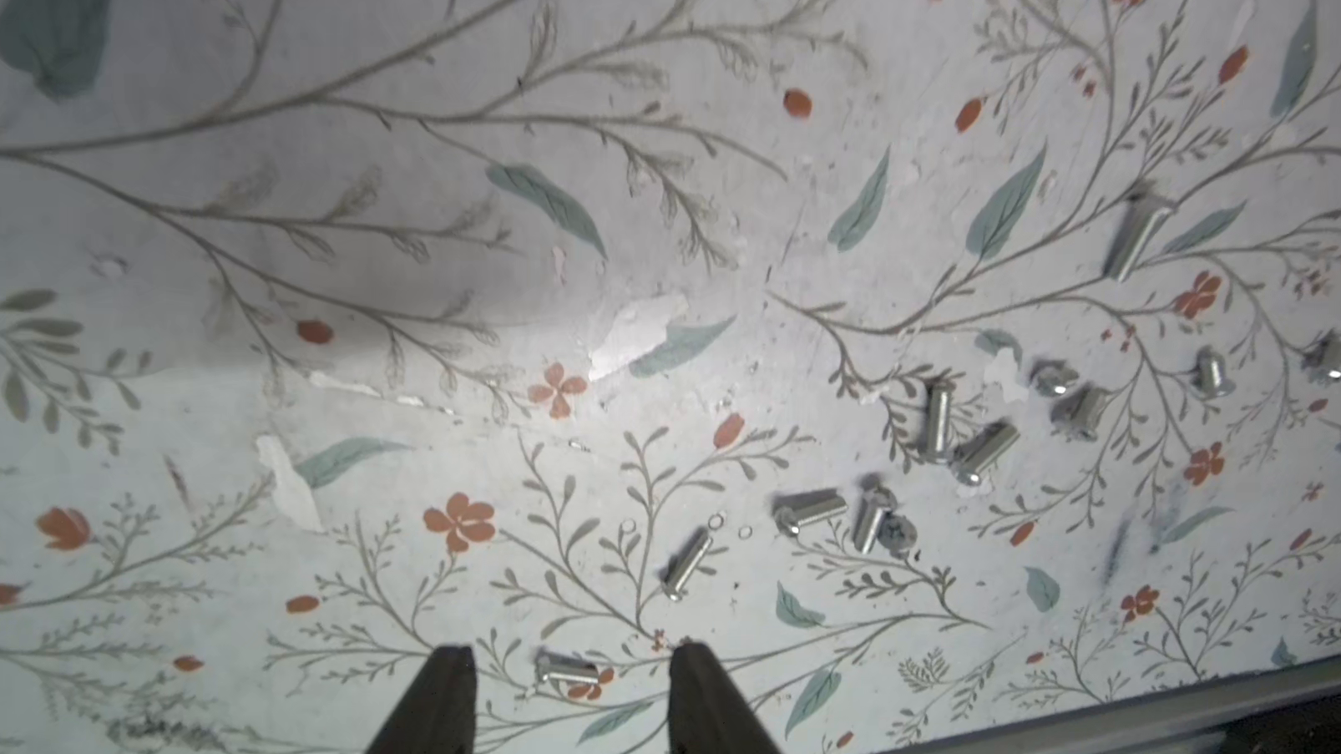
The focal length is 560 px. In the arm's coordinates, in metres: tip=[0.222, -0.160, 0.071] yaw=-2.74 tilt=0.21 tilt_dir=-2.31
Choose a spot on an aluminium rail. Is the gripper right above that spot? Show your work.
Aluminium rail: pixel (1033, 753)
Going straight down, the gripper lands at: (542, 455)
Offset right in the image ≈ 0.221 m
Offset up in the image ≈ -0.174 m
Image right, in the arm's axes = (cos(yaw), sin(yaw)) = (cos(-2.74), sin(-2.74)) = (-0.920, -0.391)
Image up, in the arm's axes = (-sin(yaw), cos(yaw)) = (0.391, -0.920)
Move = offset right × image right + offset up × image up = 0.221 × (-0.920, -0.391) + (-0.174) × (0.391, -0.920) = (-0.271, 0.074) m
Target = tip + move = (0.222, -0.160) + (-0.271, 0.074) = (-0.049, -0.086) m
Distance to move = √((-0.271)² + 0.074²) = 0.281 m
Lined up (within 0.02 m)? 0.281 ≥ 0.02, so no
